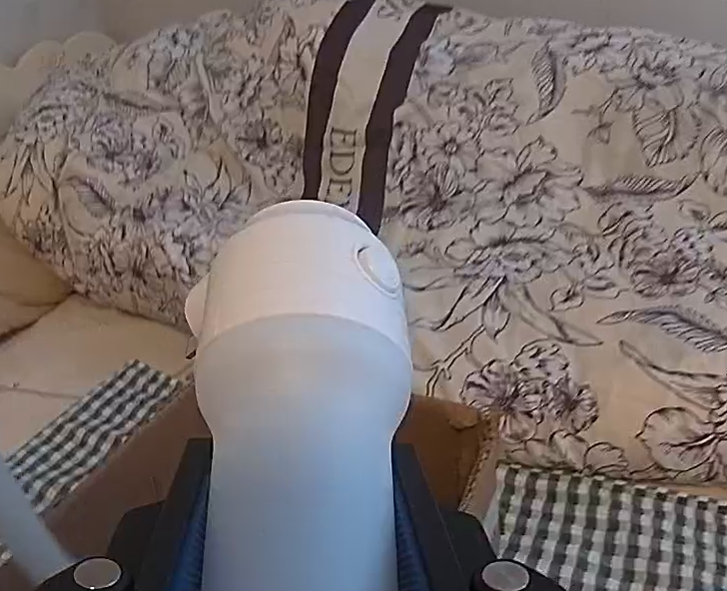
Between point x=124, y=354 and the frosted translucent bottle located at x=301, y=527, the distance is 713 mm.
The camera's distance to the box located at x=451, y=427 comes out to 372 mm.
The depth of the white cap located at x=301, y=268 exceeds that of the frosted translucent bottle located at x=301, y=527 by 24 mm.
